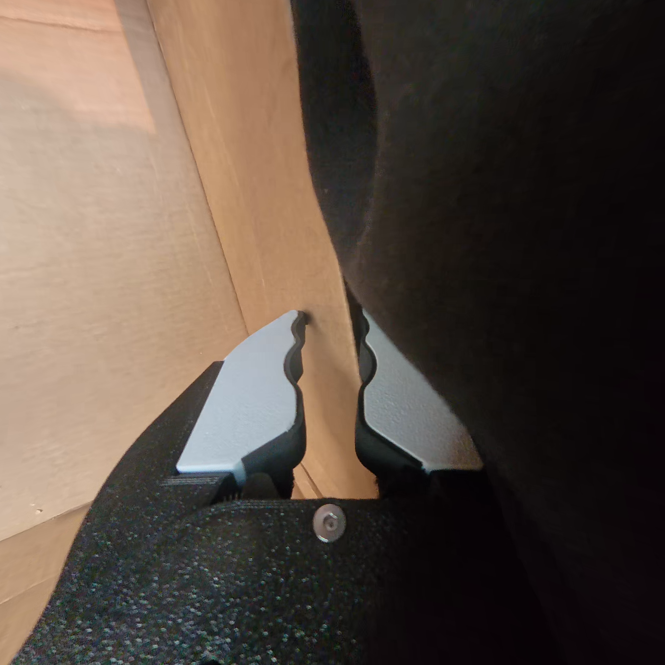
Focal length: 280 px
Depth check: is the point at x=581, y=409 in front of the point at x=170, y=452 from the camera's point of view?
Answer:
yep
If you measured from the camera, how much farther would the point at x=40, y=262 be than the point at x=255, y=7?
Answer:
about 0.12 m
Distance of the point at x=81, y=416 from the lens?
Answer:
about 0.24 m
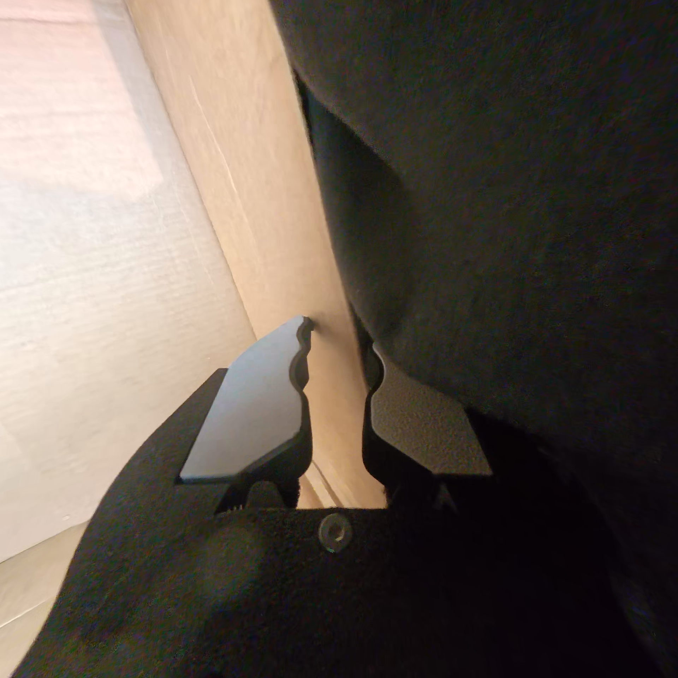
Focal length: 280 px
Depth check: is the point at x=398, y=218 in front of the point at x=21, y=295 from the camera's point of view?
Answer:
yep
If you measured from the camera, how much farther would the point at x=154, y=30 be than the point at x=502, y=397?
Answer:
about 0.10 m
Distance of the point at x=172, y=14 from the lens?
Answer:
about 0.13 m
